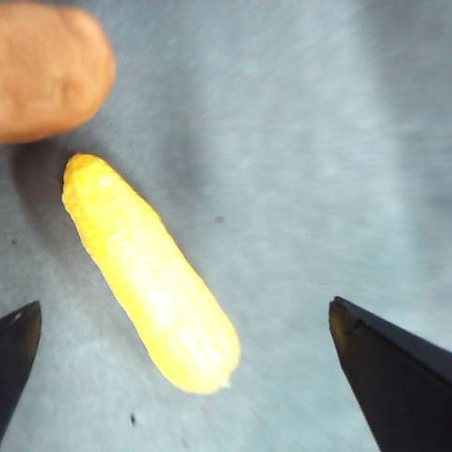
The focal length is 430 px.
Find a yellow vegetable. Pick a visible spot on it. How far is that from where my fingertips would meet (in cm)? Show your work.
Where the fingertips would meet: pixel (186, 313), depth: about 13.3 cm
Yellow vegetable: pixel (147, 269), depth: about 20.2 cm
Forward = object depth - fingertip depth = 20.2 - 13.3 = 6.9 cm
Right of the fingertips: about -1.9 cm
Down from the fingertips: about -0.7 cm
Straight-line distance = sqrt(forward^2 + right^2 + down^2) = sqrt(6.9^2 + (-1.9)^2 + (-0.7)^2) = 7.2 cm
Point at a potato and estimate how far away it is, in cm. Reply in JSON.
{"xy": [0, 72], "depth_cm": 17.2}
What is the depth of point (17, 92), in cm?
17.5
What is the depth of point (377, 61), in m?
0.34
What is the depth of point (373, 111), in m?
0.33
